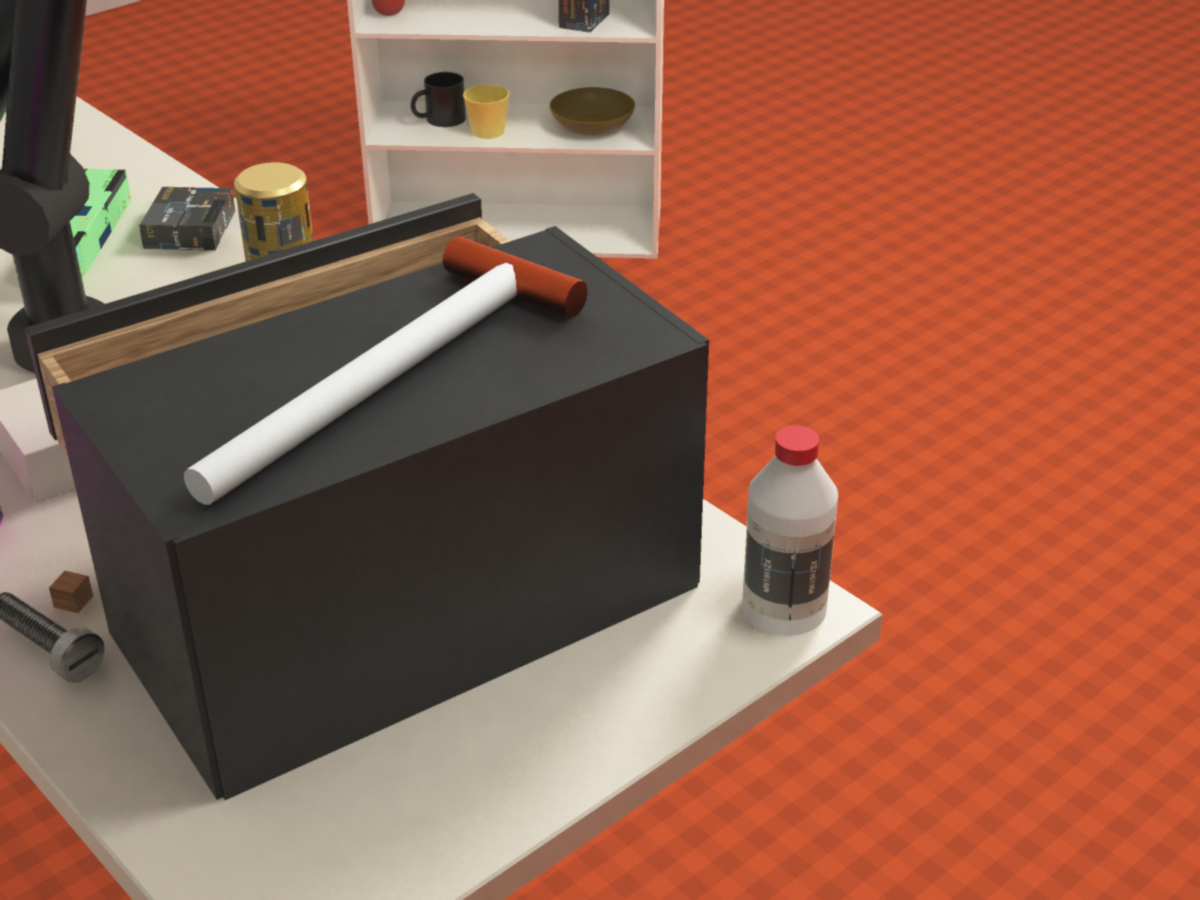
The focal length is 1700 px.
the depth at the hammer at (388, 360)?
Approximately 110.7 centimeters.

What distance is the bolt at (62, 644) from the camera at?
Approximately 118.7 centimeters.

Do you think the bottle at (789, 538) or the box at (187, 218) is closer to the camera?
The bottle.

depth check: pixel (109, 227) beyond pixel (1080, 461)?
No.

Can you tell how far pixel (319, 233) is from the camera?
Approximately 338.8 centimeters.

